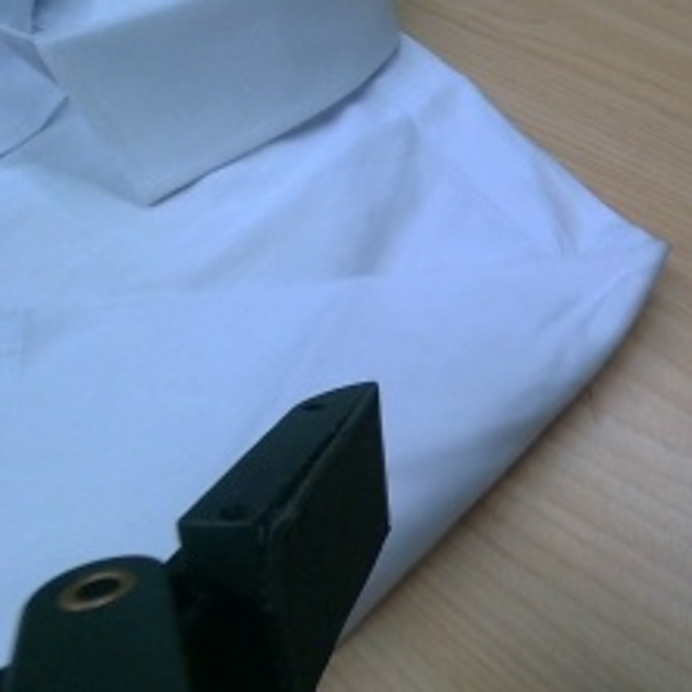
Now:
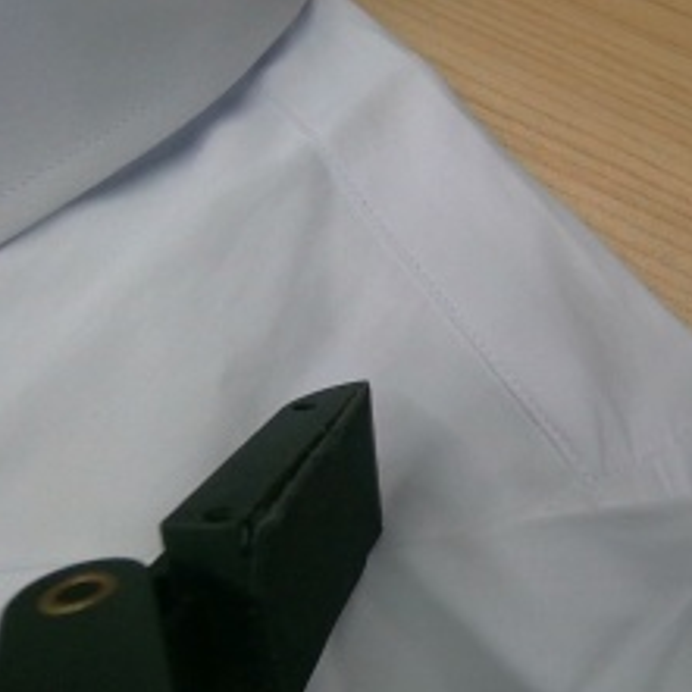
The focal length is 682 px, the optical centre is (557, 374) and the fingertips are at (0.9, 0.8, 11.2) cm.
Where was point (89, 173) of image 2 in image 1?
[276, 130]
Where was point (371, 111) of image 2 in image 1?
[438, 101]
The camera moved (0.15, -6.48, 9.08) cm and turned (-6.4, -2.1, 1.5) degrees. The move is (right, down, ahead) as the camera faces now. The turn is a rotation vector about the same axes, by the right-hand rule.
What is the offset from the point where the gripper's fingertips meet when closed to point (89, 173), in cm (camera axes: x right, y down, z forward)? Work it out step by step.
In image 1: (276, 130)
Lens distortion: small
With the camera's turn undone = (276, 130) rotated by (6.4, 2.1, -1.5) degrees = (285, 52)
Disparity in x = 285 - 89 = 196 px
Pixels from centre = 285 - 557 = -272 px
Depth = (focal length * move right - pixels from centre * move ahead) / disparity = (682 * 0.15 - (-272) * 9.08) / 196 = (102.3 - (-2469.76)) / 196 = 2572.06 / 196 = 13.1 cm
Right of the camera = (x - centre x) * depth / focal length = (89 - 557) * 13.1 / 682 = -9.0 cm
Down from the camera = (y - centre y) * depth / focal length = (173 - 374) * 13.1 / 682 = -3.9 cm
Offset = (right, down, depth) - fingertips = (-9.0, -3.9, 13.1) - (0.9, 0.8, 11.2) = (-9.9, -4.7, 1.9) cm
Is that point where the fingertips would close? no
